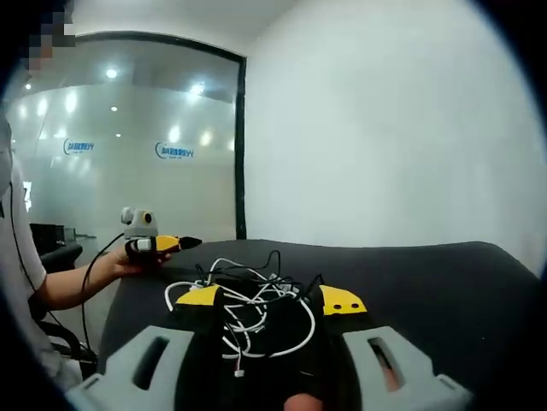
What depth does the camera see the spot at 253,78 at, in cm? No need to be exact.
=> approx. 112 cm
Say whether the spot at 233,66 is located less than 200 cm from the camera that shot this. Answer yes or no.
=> yes
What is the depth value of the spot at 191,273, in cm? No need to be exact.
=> approx. 36 cm
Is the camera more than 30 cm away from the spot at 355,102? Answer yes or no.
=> yes
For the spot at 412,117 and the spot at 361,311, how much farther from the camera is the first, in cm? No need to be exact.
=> approx. 33 cm
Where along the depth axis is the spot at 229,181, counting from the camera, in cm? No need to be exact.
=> approx. 114 cm
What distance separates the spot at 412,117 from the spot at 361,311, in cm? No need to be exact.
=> approx. 62 cm
